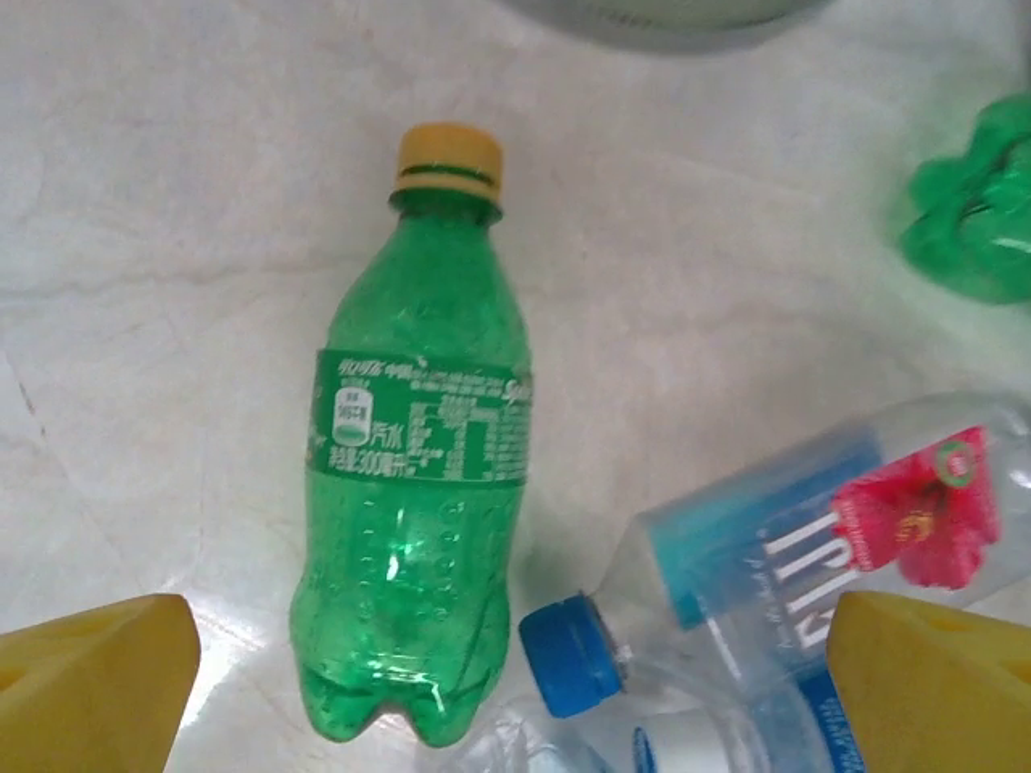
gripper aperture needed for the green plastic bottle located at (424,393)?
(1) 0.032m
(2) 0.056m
2
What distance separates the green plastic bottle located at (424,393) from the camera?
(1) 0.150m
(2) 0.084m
1
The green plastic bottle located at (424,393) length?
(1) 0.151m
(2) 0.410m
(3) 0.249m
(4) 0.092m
1
